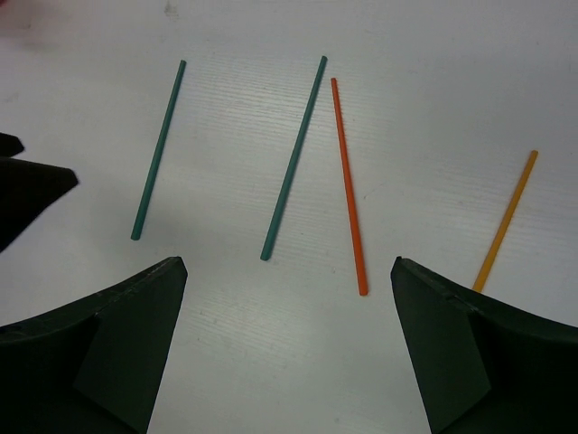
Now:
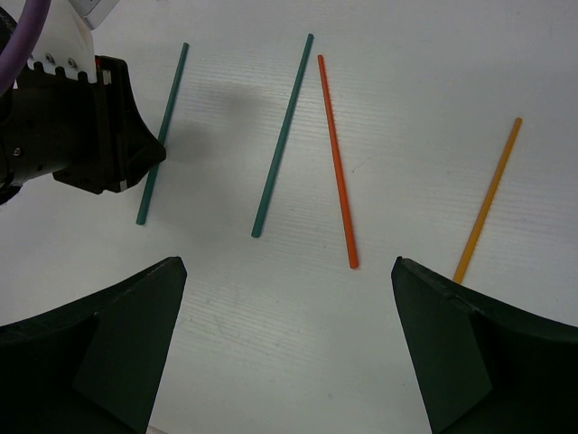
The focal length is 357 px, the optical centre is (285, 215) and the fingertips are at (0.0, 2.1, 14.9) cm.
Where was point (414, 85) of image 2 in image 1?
[428, 112]
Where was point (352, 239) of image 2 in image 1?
[362, 266]
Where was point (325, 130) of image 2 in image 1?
[337, 155]
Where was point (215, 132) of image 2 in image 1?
[223, 152]
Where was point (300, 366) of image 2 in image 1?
[307, 390]
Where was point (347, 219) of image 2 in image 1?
[357, 245]
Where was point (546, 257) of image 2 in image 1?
[559, 291]
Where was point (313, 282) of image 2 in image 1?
[322, 307]
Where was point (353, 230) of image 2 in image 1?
[363, 256]
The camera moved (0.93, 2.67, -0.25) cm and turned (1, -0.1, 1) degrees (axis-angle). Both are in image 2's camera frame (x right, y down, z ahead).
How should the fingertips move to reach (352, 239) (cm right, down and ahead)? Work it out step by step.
Match in image 1: (362, 266)
Lens distortion: small
With the camera's turn undone = (362, 266) rotated by (-1, 0.1, -1) degrees = (364, 271)
Shift in y = 271 - 239 = 32 px
Pixels from centre = 271 - 215 = 56 px
Depth = (focal length * move down - pixels from centre * move ahead) / shift = (357 * 2.67 - 56 * (-0.25)) / 32 = (953.19 - (-14)) / 32 = 967.19 / 32 = 30.2 cm
Right of the camera = (x - centre x) * depth / focal length = (352 - 285) * 30.2 / 357 = 5.7 cm
Down from the camera = (y - centre y) * depth / focal length = (239 - 215) * 30.2 / 357 = 2.0 cm
From the fingertips = (right, down, depth) - fingertips = (5.7, 2.0, 30.2) - (0.0, 2.1, 14.9) = (5.7, -0.1, 15.3) cm
Between the fingers? no
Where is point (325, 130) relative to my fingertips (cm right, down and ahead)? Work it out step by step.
Match in image 1: (337, 155)
Lens distortion: small
With the camera's turn undone = (337, 155) rotated by (-1, 0.1, -1) degrees = (336, 160)
Shift in y = 160 - 130 = 30 px
Pixels from centre = 160 - 215 = -55 px
Depth = (focal length * move down - pixels from centre * move ahead) / shift = (357 * 2.67 - (-55) * (-0.25)) / 30 = (953.19 - 13.75) / 30 = 939.44 / 30 = 31.3 cm
Right of the camera = (x - centre x) * depth / focal length = (325 - 285) * 31.3 / 357 = 3.5 cm
Down from the camera = (y - centre y) * depth / focal length = (130 - 215) * 31.3 / 357 = -7.5 cm
From the fingertips = (right, down, depth) - fingertips = (3.5, -7.5, 31.3) - (0.0, 2.1, 14.9) = (3.5, -9.6, 16.4) cm
Between the fingers? no
